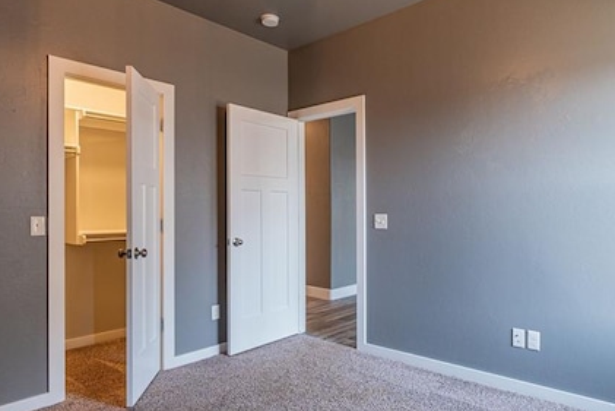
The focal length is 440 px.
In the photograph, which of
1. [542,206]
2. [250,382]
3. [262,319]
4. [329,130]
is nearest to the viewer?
[542,206]

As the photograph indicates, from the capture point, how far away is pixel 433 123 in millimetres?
3067

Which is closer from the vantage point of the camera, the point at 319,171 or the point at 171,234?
the point at 171,234

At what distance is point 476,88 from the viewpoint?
283 cm

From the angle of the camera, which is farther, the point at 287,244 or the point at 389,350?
the point at 287,244

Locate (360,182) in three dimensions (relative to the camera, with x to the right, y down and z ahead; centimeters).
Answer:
(43, -19, 352)

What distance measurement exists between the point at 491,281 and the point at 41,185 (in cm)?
278

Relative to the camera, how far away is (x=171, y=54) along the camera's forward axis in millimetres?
3400

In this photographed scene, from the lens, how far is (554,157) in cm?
247

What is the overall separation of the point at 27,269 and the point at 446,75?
285cm

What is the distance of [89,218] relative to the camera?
13.3 feet

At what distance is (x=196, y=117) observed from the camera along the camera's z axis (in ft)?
11.6

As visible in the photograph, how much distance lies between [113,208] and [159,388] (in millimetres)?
1837

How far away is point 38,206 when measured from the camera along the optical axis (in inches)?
108

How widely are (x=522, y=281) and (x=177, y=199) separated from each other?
246 centimetres

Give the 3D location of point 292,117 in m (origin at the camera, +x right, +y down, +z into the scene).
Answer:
(-0.12, -0.80, 4.10)

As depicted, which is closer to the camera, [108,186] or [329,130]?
[108,186]

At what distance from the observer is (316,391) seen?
9.21ft

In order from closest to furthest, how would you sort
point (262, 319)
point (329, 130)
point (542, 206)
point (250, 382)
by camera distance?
1. point (542, 206)
2. point (250, 382)
3. point (262, 319)
4. point (329, 130)

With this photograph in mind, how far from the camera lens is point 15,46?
2.69 metres

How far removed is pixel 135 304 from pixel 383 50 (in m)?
2.47

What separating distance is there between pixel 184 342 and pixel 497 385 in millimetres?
2235

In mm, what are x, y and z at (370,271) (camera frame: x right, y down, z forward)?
(507, 520, 3478)
